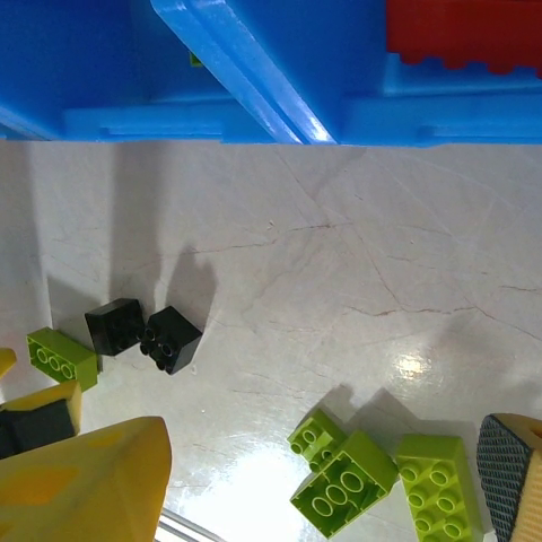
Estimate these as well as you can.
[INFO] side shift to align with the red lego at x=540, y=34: right 0.068m
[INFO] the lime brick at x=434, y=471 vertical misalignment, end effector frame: down 0.114m
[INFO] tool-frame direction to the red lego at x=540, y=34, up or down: up
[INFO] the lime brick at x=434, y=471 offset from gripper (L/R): right 0.056m
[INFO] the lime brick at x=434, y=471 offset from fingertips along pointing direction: 0.086m
